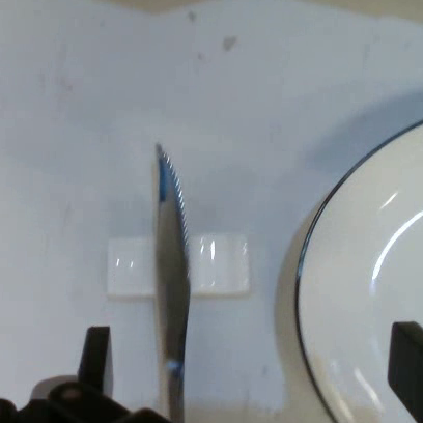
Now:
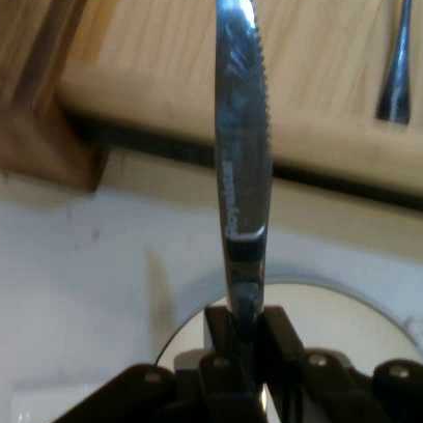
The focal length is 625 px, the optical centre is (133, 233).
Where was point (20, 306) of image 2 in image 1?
[119, 137]
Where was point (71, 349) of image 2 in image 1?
[187, 196]
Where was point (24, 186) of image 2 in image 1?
out of view
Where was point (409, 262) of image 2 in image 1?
out of view
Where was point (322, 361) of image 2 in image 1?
on the gripper
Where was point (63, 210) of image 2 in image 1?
[183, 11]
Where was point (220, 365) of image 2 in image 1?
on the gripper
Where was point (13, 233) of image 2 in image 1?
[113, 41]
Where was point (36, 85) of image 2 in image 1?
out of view
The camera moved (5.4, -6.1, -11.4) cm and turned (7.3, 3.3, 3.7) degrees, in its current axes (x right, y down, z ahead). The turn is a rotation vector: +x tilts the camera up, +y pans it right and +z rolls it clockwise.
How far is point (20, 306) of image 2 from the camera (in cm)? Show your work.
Match in image 1: (119, 137)
Lens distortion: small
Without the rotation = (119, 137) rotated by (-7.3, -3.3, -3.7) degrees = (80, 219)
Shift in y = 219 - 306 = -87 px
Pixels from centre = 219 - 233 = -14 px
Depth = (focal length · move down - pixels from centre · move ahead) / shift = (625 · (-6.1) - (-14) · (-11.4)) / (-87) = (-3812.5 - 159.6) / (-87) = -3972.1 / (-87) = 45.7 cm
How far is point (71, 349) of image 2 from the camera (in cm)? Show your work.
Match in image 1: (187, 196)
Lens distortion: small
Without the rotation = (187, 196) rotated by (-7.3, -3.3, -3.7) degrees = (151, 273)
Shift in x = 151 - 71 = 80 px
Pixels from centre = 151 - 133 = 18 px
Depth = (focal length · move right - pixels from centre · move ahead) / shift = (625 · 5.4 - 18 · (-11.4)) / 80 = (3375 - (-205.2)) / 80 = 3580.2 / 80 = 44.8 cm
